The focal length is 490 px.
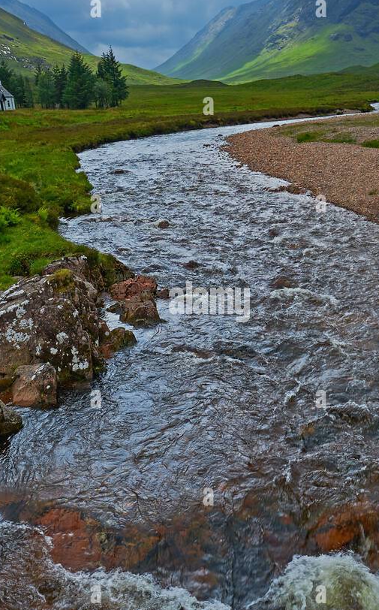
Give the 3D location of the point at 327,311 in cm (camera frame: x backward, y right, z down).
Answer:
(-1970, 560, 28)

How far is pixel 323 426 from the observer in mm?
12904

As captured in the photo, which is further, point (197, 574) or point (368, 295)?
point (368, 295)

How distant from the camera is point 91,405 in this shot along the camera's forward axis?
47.2ft

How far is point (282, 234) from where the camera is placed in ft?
100

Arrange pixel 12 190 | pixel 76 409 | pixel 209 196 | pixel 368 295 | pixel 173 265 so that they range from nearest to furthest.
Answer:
pixel 76 409 < pixel 368 295 < pixel 173 265 < pixel 12 190 < pixel 209 196

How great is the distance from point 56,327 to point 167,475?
259 inches

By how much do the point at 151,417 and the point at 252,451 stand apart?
3148mm

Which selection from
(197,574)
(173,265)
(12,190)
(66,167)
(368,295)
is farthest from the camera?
(66,167)

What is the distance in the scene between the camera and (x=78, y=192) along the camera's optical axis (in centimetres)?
4056

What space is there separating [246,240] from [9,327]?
17470 millimetres

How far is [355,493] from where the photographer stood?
10535 mm

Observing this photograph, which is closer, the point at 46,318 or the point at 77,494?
the point at 77,494

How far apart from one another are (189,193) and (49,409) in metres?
31.5

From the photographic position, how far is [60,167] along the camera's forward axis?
4986cm

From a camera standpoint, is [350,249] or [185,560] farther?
[350,249]

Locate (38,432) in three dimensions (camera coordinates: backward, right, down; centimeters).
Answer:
(-1304, -399, 339)

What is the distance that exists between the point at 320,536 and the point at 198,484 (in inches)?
115

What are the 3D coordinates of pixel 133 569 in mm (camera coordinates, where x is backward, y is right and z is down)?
(-9103, -1070, 5042)

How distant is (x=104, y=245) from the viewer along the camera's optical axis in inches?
1136

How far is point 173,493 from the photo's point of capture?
1087 cm

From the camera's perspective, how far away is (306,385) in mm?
14807

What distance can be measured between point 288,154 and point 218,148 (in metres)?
16.2
